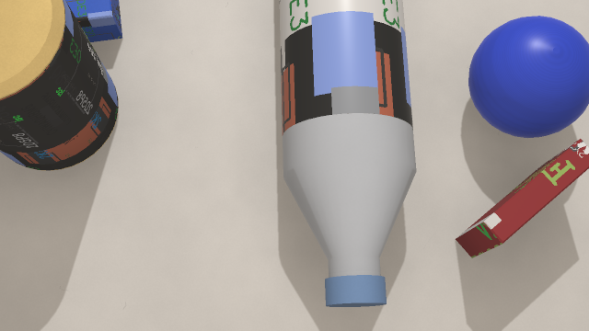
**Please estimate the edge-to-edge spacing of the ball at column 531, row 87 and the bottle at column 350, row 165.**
3.6 cm

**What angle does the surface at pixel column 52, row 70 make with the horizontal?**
90°

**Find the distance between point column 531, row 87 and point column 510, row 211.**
6.4 cm

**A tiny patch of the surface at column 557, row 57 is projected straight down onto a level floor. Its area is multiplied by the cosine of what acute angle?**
8°

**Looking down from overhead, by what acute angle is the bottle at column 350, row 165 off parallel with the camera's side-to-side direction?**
89°

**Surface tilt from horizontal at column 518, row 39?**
36°

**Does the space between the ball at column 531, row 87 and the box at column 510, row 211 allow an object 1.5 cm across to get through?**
No

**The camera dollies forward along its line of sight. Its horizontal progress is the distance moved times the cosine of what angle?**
74°

